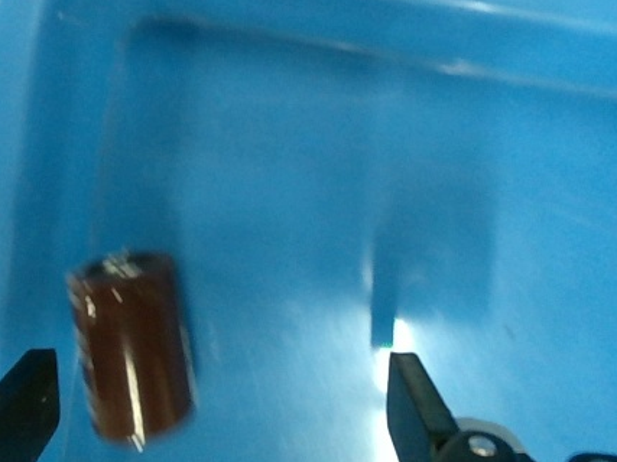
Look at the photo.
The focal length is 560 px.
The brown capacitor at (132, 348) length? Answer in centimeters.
5.4 cm
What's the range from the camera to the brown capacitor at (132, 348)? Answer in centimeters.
15.3 cm
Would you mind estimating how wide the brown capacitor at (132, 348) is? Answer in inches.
1.2 in
